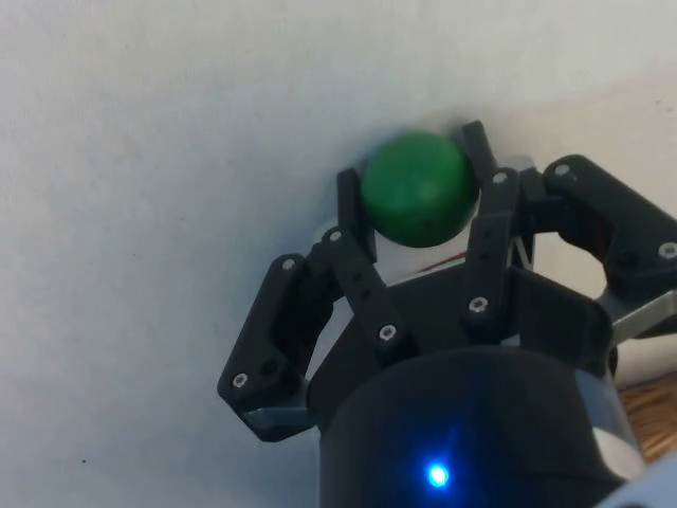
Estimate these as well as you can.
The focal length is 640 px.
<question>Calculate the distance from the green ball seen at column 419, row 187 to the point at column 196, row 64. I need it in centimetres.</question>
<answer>~9.2cm.</answer>
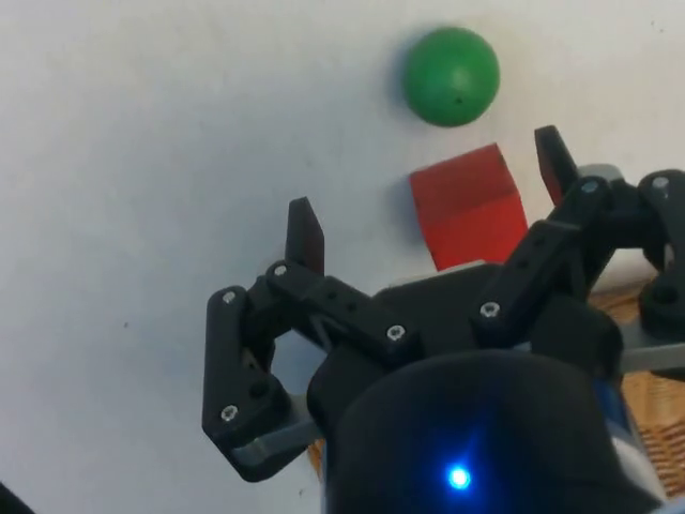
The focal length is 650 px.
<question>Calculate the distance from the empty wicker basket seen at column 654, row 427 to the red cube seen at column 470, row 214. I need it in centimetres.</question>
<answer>~27.6cm.</answer>
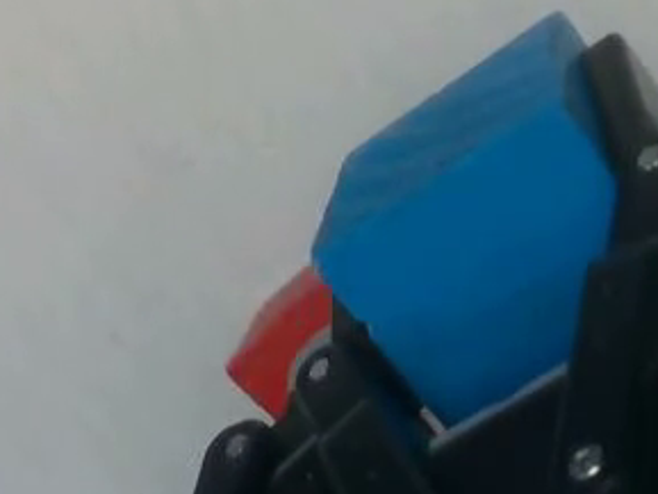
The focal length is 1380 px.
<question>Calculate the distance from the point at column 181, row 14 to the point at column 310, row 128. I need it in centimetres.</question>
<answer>~5.4cm.</answer>
